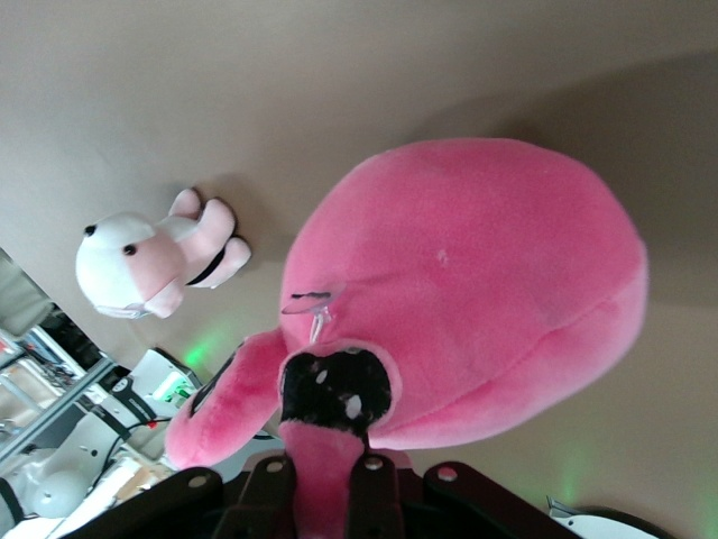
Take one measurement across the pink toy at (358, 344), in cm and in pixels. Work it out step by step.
Physical size ≈ 22.4 cm
Edges: (173, 458), (608, 192)
Apparent size = √((608 - 173)² + (458 - 192)²) = 510 px
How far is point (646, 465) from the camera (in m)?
0.42
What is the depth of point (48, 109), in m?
0.60
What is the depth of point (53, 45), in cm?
49.7
